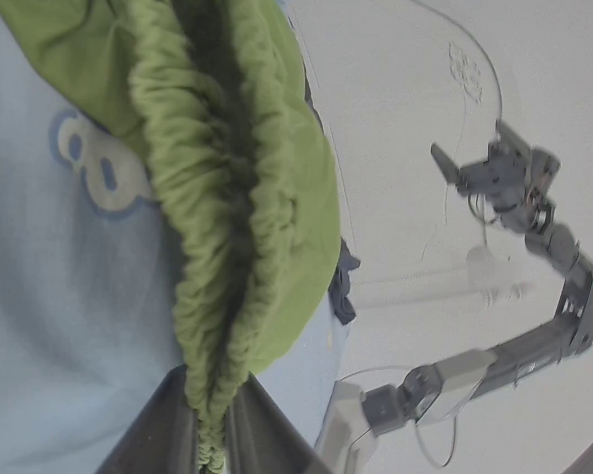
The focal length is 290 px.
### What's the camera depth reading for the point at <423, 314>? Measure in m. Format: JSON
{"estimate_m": 0.869}

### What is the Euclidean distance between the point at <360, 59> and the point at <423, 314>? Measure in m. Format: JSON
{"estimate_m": 0.858}

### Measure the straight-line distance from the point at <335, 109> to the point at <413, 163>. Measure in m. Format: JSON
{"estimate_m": 0.316}

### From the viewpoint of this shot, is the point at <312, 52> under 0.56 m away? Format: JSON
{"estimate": false}

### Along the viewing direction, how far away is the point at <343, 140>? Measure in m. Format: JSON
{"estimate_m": 0.958}

